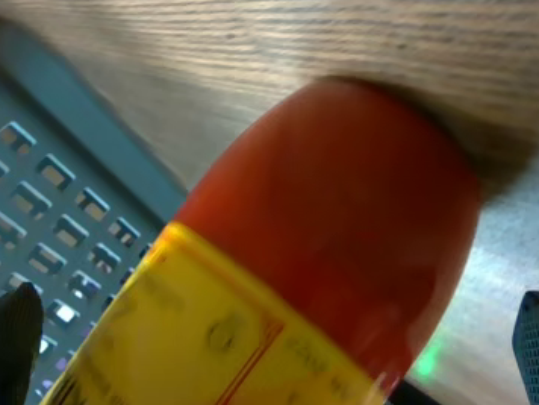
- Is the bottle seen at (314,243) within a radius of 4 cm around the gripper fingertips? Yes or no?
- Yes
